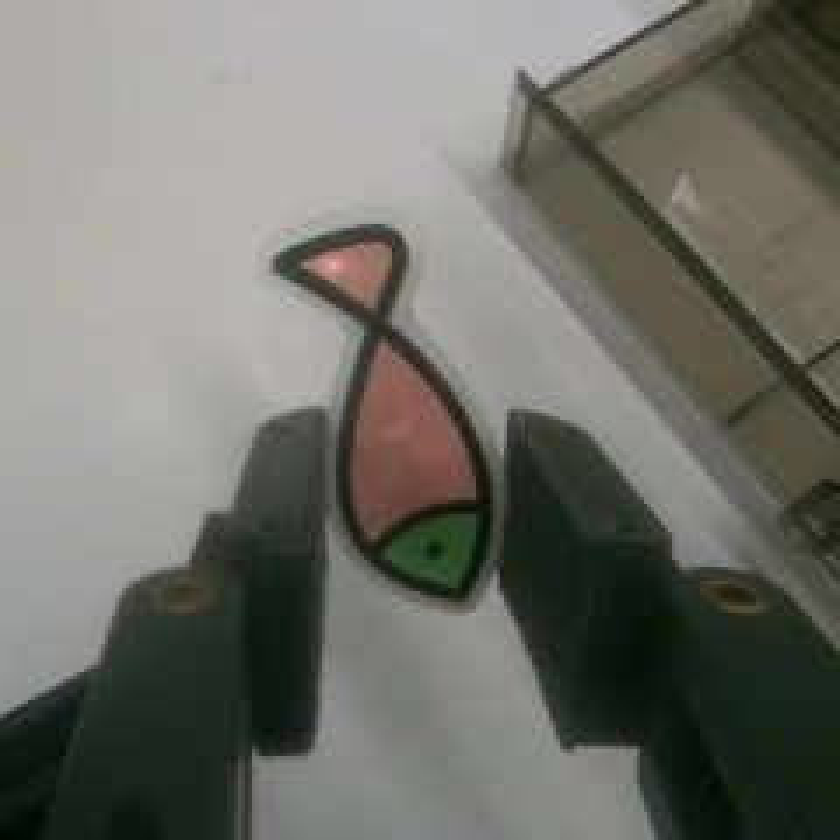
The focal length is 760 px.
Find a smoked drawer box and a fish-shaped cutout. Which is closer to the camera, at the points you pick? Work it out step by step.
Smoked drawer box: pixel (838, 229), depth ≈ 17.2 cm
Fish-shaped cutout: pixel (404, 428), depth ≈ 9.6 cm
Depths: 9.6 < 17.2
Closer to the camera: fish-shaped cutout
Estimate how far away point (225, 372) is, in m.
0.167
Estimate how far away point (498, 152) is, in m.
0.183
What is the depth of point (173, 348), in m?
0.169
